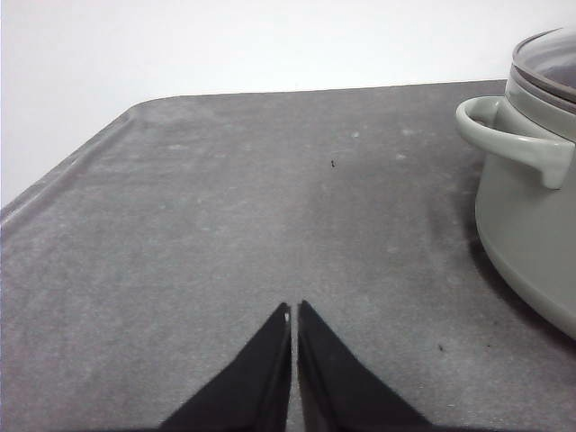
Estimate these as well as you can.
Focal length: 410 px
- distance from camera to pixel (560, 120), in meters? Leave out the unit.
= 0.199
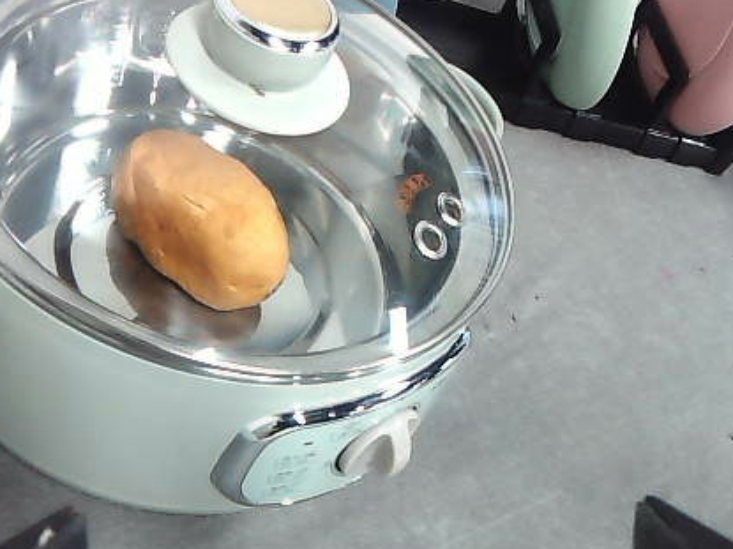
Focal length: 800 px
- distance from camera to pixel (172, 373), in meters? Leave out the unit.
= 0.258
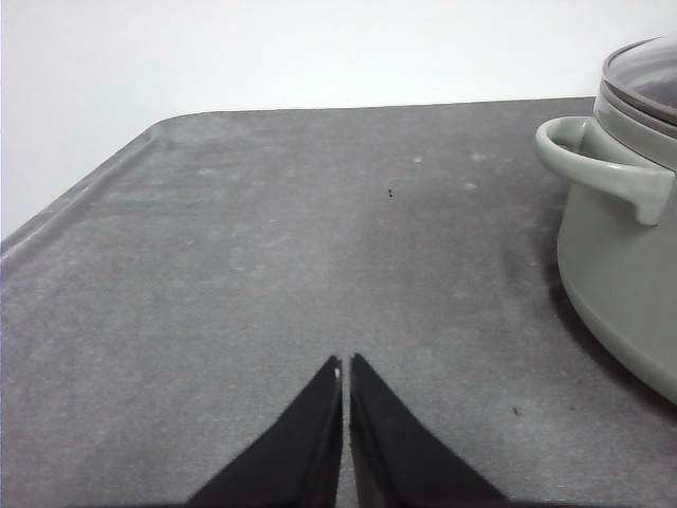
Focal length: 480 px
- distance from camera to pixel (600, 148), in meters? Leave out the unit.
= 0.234
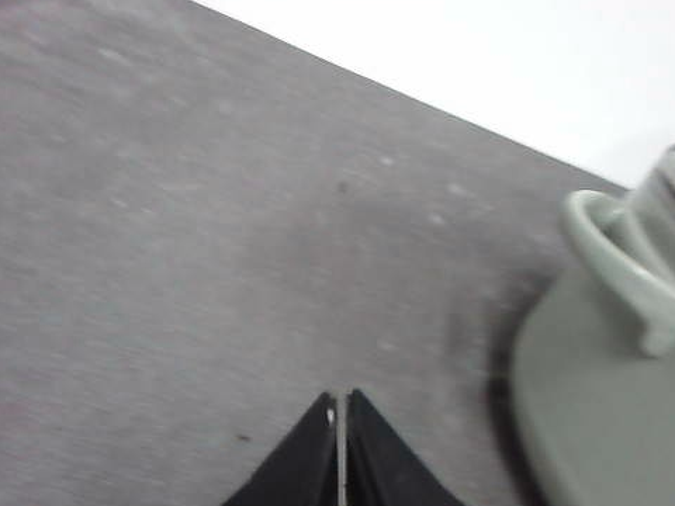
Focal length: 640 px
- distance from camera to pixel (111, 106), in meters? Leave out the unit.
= 0.450
